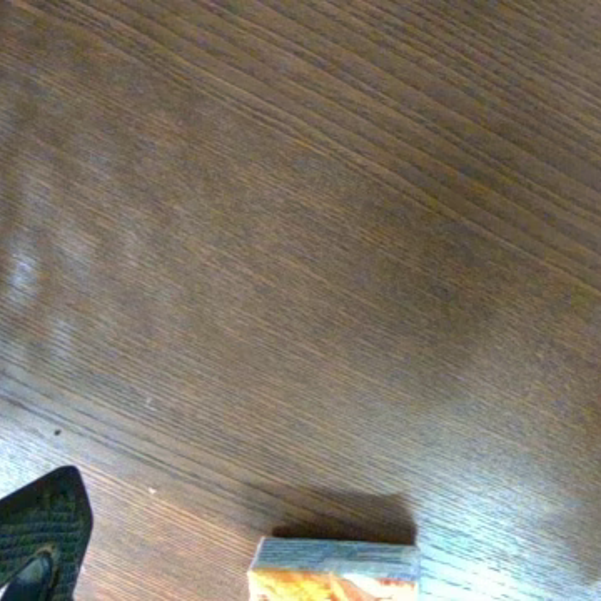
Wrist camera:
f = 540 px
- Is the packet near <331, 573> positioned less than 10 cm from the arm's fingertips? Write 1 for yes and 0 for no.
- 0
